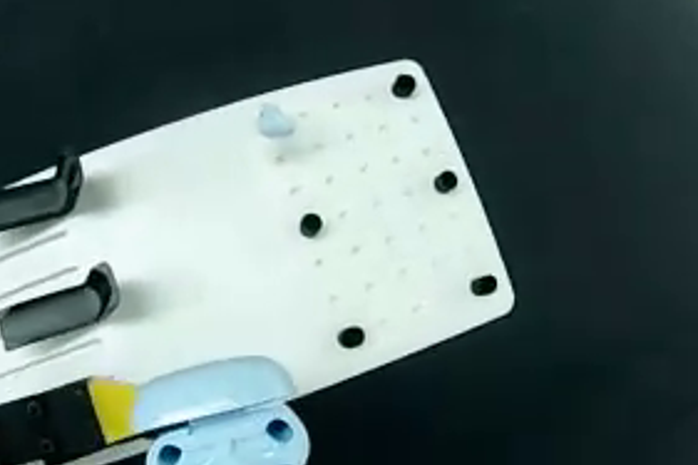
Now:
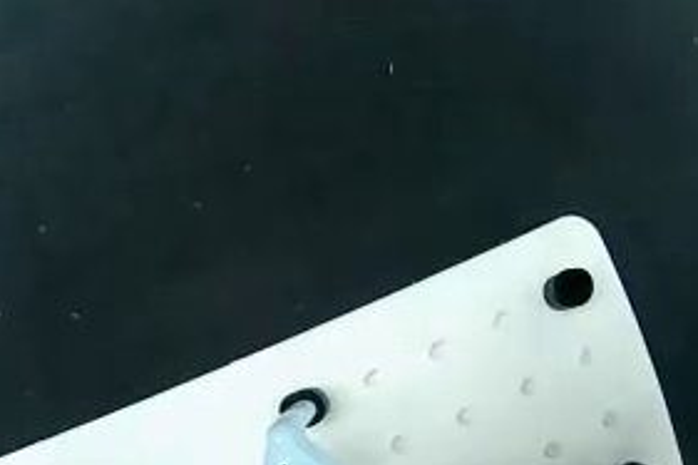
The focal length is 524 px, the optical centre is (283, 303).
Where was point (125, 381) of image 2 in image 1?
[159, 118]
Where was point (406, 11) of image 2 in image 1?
out of view
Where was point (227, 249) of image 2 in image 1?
[227, 56]
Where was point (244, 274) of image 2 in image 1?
[236, 68]
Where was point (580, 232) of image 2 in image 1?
[411, 65]
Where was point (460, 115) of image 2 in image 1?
[355, 12]
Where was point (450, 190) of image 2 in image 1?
[346, 43]
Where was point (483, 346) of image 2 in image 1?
[359, 107]
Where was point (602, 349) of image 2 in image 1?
[422, 117]
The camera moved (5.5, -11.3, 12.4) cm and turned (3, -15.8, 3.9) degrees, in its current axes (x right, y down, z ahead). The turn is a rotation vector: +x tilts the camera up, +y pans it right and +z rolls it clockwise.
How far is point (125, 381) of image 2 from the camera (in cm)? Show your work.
In image 1: (159, 118)
Lens distortion: too large to triangulate
Depth by eye ~ 16.7 cm
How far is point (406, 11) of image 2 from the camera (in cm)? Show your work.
In image 1: out of view, so can't triangulate
Depth by eye ~ 16.4 cm
